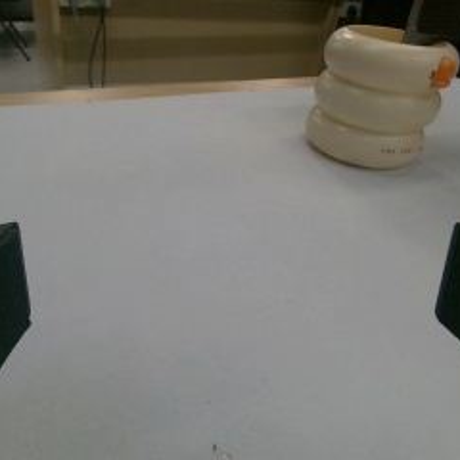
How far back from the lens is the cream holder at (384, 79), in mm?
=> 310 millimeters.
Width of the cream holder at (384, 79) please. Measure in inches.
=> 3.8 inches.
